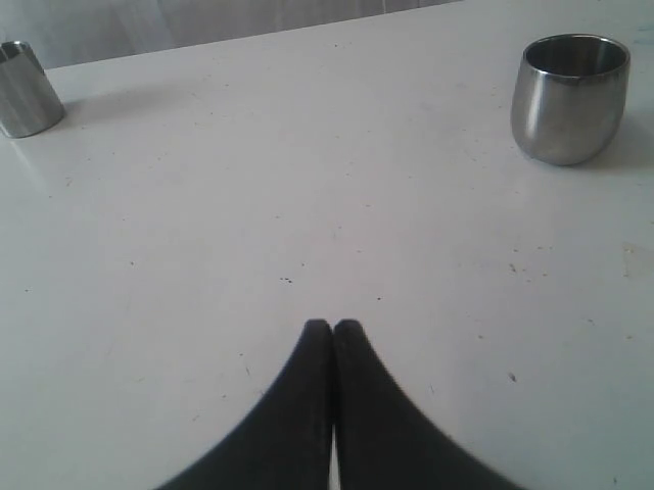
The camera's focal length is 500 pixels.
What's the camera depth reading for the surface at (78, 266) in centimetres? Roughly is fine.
approximately 36 cm
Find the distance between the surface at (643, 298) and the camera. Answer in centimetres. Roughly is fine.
approximately 27 cm
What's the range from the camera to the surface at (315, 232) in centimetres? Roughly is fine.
approximately 35 cm
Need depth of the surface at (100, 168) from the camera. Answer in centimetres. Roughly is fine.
approximately 47 cm
